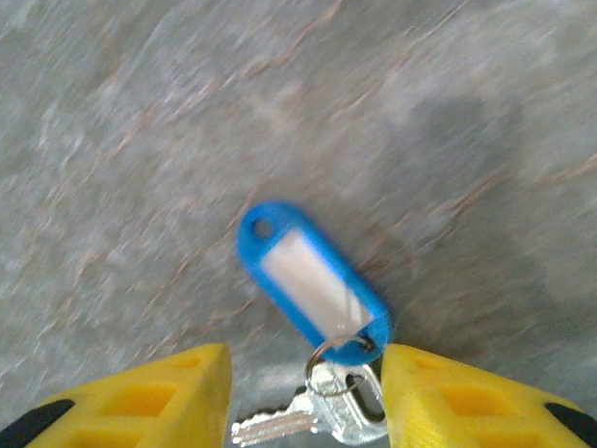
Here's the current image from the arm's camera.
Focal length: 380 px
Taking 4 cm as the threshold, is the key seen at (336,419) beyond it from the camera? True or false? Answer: true
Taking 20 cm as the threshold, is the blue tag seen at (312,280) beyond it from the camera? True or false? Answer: false
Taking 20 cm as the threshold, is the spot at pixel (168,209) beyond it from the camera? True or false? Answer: false
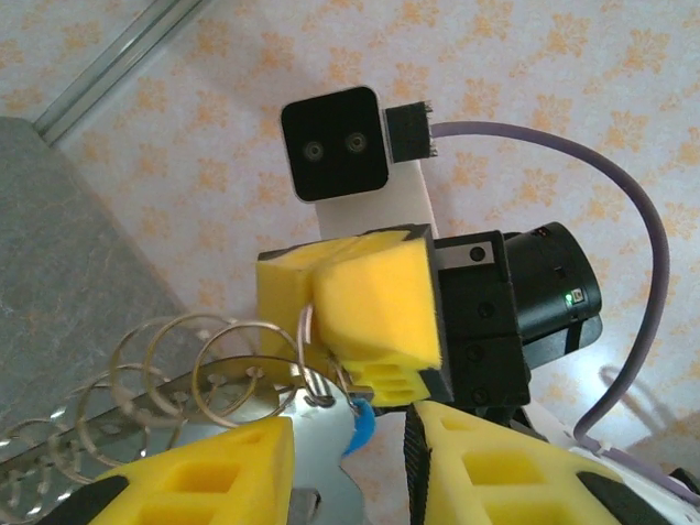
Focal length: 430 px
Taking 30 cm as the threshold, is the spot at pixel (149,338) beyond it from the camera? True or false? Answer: true
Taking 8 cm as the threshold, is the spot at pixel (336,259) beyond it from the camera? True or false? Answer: true
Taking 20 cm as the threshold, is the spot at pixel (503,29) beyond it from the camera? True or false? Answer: true
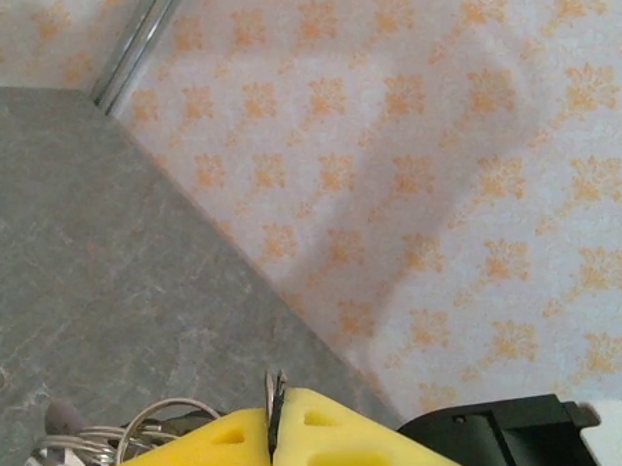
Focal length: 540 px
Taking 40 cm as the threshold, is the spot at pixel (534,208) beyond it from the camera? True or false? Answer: true
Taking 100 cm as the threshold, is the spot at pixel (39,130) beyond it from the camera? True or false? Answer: false
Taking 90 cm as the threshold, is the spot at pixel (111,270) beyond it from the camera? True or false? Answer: false
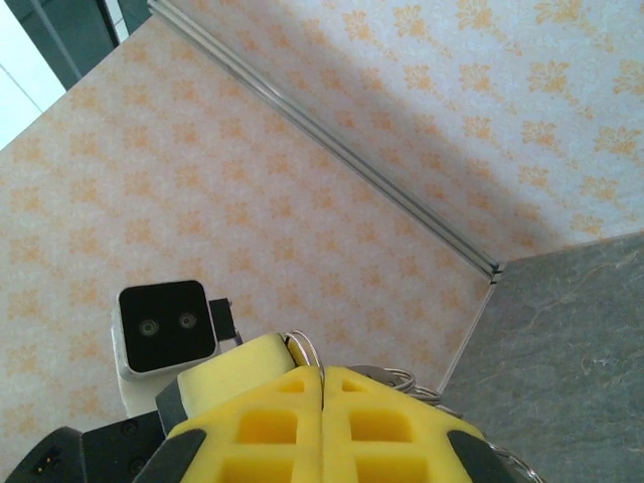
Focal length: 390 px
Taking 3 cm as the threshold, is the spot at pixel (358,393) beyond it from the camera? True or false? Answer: true
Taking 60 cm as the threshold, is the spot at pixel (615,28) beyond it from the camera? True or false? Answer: false
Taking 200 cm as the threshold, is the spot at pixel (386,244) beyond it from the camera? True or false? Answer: false
